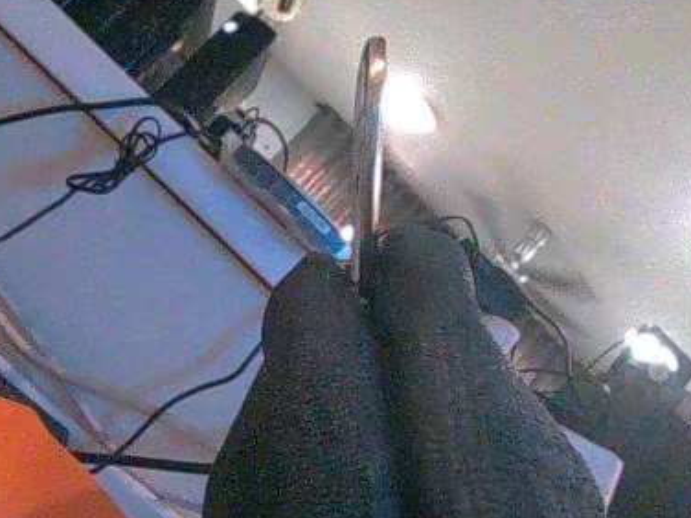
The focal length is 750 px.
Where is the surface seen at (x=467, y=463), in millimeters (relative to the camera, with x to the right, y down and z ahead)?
(10, 17, 62)

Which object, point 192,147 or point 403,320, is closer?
point 403,320

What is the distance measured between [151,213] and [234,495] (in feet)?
1.573

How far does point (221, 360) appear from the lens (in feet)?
1.738

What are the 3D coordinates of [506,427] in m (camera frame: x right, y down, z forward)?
(0.014, 0.015, 0.066)

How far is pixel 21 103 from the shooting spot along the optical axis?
0.506 m

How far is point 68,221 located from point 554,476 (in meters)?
0.500

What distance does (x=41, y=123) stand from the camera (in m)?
0.510

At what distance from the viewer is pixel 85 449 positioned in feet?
1.638

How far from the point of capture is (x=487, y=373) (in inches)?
2.85

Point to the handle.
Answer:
(366, 129)

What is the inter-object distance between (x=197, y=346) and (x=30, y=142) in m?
0.187

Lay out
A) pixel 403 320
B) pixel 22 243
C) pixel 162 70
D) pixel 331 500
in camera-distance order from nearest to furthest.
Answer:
1. pixel 331 500
2. pixel 403 320
3. pixel 22 243
4. pixel 162 70

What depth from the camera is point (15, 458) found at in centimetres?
36.1

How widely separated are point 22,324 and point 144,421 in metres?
0.108

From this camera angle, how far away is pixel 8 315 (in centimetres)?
49.4

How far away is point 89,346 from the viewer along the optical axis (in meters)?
0.512

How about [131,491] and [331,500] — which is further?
[131,491]
